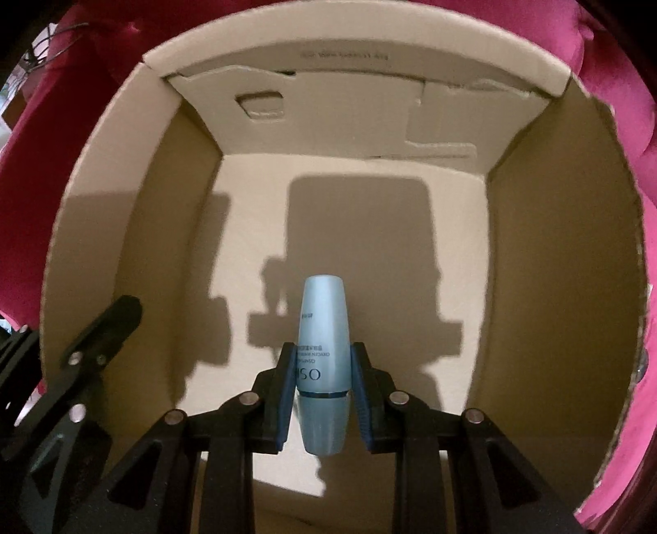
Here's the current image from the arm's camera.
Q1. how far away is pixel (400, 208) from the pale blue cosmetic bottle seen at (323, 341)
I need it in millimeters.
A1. 96

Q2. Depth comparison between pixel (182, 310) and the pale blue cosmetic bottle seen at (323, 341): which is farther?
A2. pixel (182, 310)

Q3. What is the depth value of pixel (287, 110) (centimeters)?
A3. 12.2

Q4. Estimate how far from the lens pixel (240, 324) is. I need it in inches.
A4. 6.1

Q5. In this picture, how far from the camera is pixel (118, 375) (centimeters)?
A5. 10.0

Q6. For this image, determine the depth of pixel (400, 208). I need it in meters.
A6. 0.151

